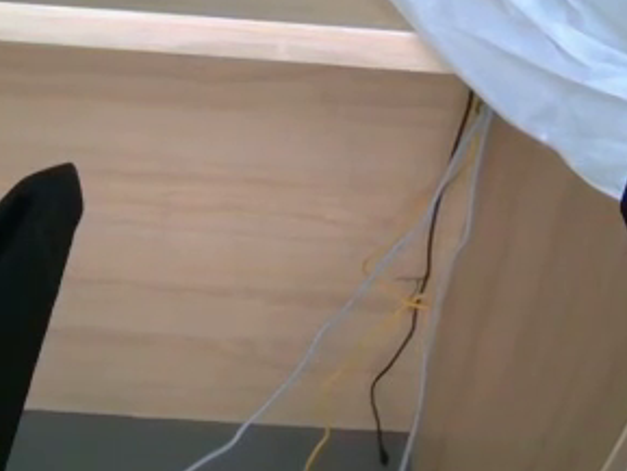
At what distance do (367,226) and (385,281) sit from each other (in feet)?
0.281

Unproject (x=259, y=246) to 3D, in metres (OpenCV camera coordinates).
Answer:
(-0.076, 0.016, 0.957)

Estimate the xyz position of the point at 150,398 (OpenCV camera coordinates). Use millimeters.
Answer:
(-271, 268, 1171)

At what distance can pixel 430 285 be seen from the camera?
3.122 ft

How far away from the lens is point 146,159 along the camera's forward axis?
0.871 m

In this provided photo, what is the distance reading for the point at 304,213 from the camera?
920mm

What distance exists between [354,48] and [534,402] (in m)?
0.450

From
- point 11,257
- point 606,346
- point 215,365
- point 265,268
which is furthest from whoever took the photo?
point 215,365

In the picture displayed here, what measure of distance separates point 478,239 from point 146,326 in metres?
0.518

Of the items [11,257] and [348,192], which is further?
[348,192]

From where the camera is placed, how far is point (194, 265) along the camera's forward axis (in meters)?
0.984

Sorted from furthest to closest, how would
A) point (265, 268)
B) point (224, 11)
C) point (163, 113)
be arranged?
point (265, 268) → point (163, 113) → point (224, 11)

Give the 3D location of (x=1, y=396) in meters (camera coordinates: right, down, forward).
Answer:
(-0.042, 0.021, 0.094)

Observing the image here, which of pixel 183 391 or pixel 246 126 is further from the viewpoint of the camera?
pixel 183 391

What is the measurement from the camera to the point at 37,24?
0.325 m

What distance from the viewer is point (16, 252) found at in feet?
0.332

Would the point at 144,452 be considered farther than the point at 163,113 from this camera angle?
Yes

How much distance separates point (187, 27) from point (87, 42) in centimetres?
4.9

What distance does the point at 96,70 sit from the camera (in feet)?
2.613

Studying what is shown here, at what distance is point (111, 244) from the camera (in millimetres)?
961

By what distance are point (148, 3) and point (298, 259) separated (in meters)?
0.660

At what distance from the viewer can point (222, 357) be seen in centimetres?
110.0

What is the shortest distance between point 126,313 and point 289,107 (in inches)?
16.68
